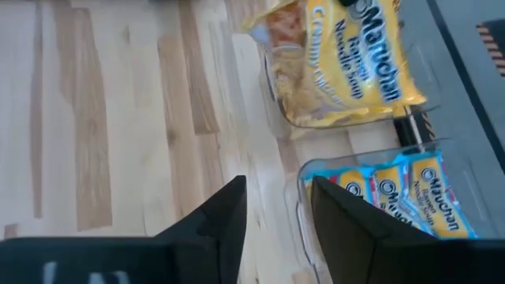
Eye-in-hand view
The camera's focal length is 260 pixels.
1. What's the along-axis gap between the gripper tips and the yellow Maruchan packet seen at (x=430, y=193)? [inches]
9.2 inches
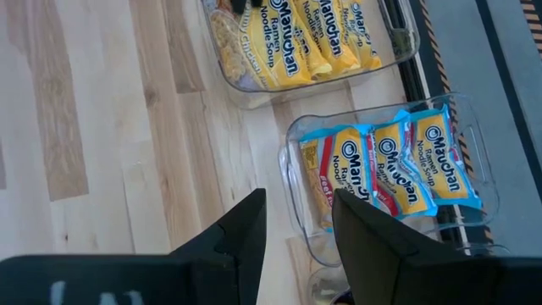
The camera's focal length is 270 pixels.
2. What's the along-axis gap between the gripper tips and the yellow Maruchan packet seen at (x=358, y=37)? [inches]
11.3 inches
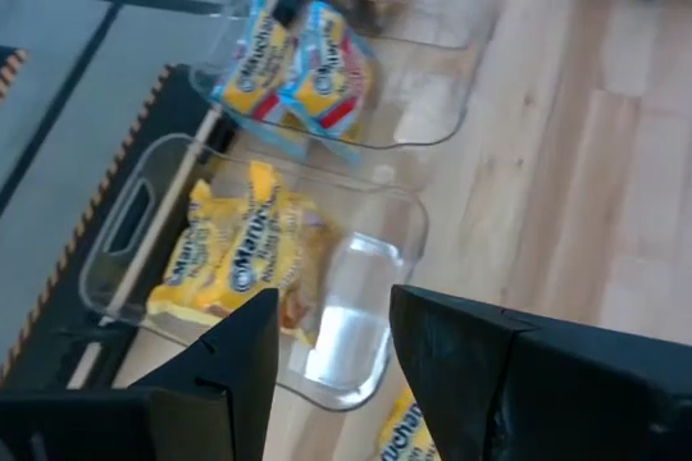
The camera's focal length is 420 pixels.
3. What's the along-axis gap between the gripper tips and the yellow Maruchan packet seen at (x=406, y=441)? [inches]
5.9 inches
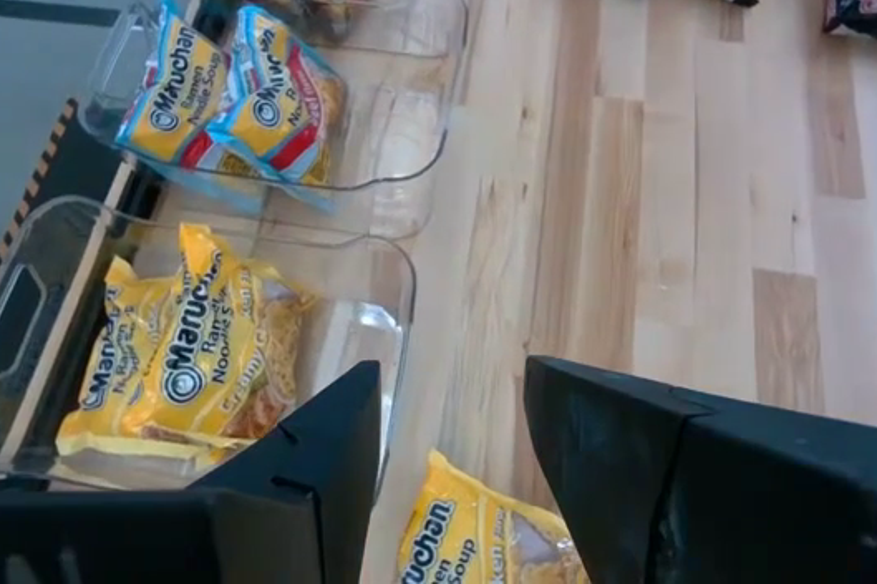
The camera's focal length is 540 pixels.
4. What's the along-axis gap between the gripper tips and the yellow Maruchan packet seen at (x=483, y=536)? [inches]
6.2 inches
